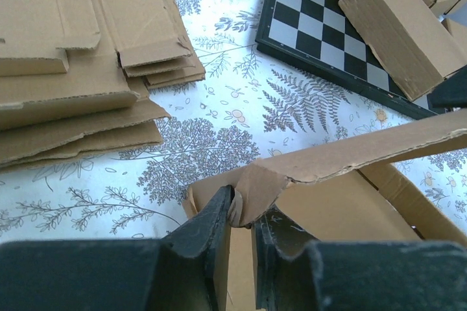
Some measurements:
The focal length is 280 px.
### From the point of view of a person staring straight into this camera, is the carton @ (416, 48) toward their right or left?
left

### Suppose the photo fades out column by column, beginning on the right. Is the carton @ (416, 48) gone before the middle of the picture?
yes

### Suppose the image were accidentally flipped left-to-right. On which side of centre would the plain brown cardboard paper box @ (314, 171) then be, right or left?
left

